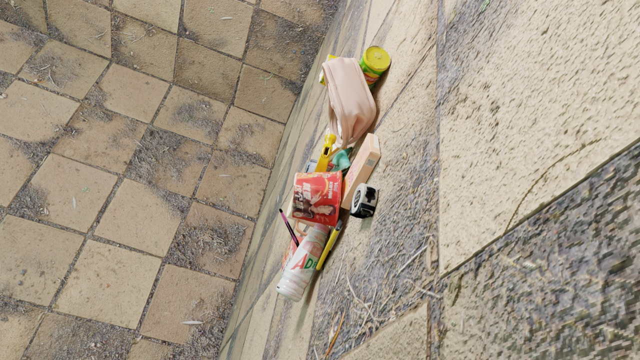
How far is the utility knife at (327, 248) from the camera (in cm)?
107.2
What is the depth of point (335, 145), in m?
1.341
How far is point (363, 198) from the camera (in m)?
0.875
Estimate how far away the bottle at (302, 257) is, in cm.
112.5
